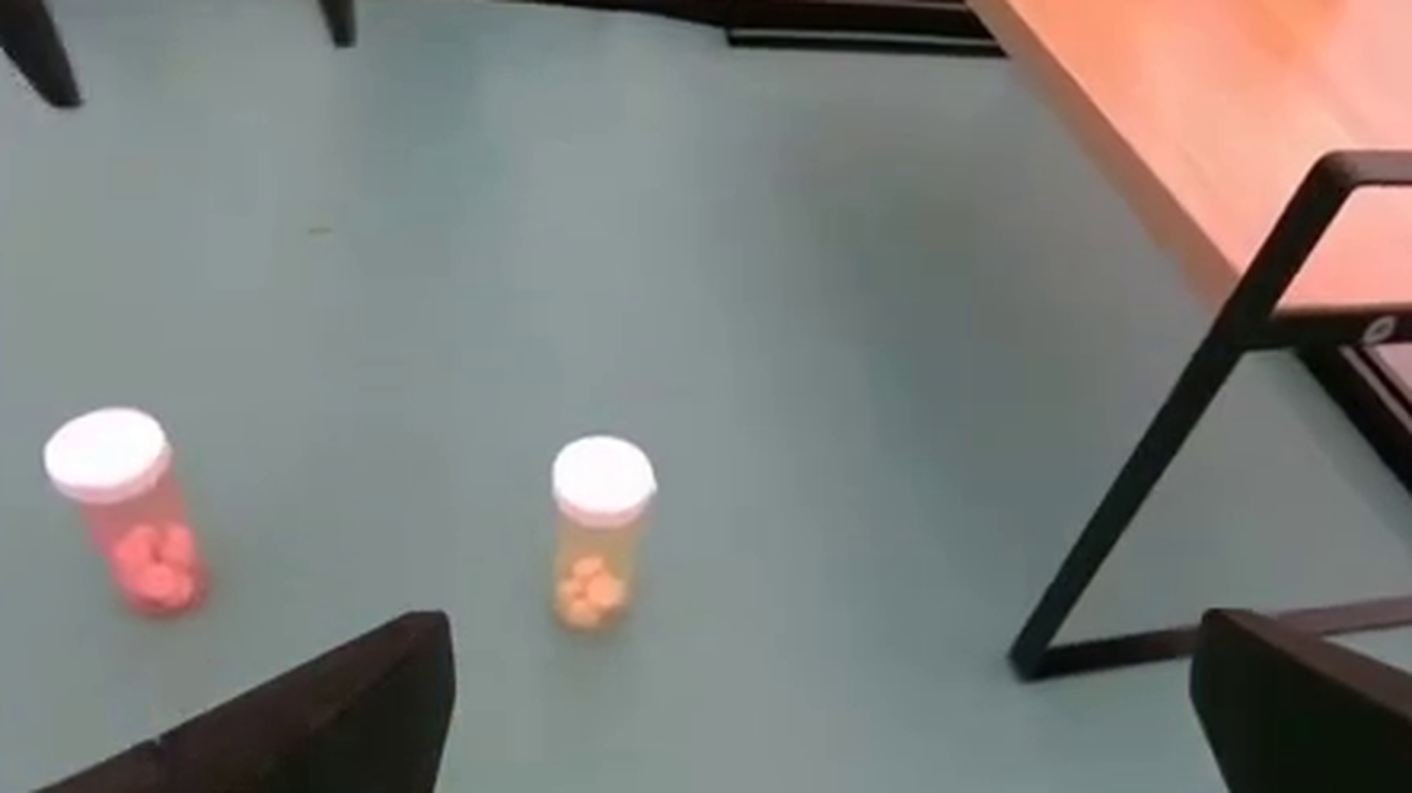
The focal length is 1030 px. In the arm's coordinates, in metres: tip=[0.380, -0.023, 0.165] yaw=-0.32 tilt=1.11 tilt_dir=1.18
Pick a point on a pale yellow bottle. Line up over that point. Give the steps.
Pale yellow bottle: at (597, 527)
Going straight down, the gripper lands: below the image
Gap right in the image ≈ -0.027 m
Gap up in the image ≈ 0.114 m
Image right, in the arm's axes = (cos(yaw), sin(yaw)) = (cos(-0.32), sin(-0.32)) = (0.949, -0.315)
Image up, in the arm's axes = (-sin(yaw), cos(yaw)) = (0.315, 0.949)
Move = gap right × image right + gap up × image up = -0.027 × (0.949, -0.315) + 0.114 × (0.315, 0.949) = (0.010, 0.117) m
Goal = tip + move = (0.380, -0.023) + (0.010, 0.117) = (0.390, 0.094) m
Length of the move = √(0.010² + 0.117²) = 0.117 m
Lined up before moving (within 0.02 m)? 0.117 ≥ 0.02, so no
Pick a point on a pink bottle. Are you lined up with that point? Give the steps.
Pink bottle: at (122, 517)
Going straight down, the gripper lands: below the image
Gap right in the image ≈ -0.145 m
Gap up in the image ≈ 0.104 m
Image right, in the arm's axes = (cos(yaw), sin(yaw)) = (cos(-0.32), sin(-0.32)) = (0.949, -0.315)
Image up, in the arm's axes = (-sin(yaw), cos(yaw)) = (0.315, 0.949)
Move = gap right × image right + gap up × image up = -0.145 × (0.949, -0.315) + 0.104 × (0.315, 0.949) = (-0.105, 0.144) m
Goal = tip + move = (0.380, -0.023) + (-0.105, 0.144) = (0.275, 0.121) m
Length of the move = √((-0.105)² + 0.144²) = 0.178 m
Lined up (within 0.02 m)? 0.178 ≥ 0.02, so no
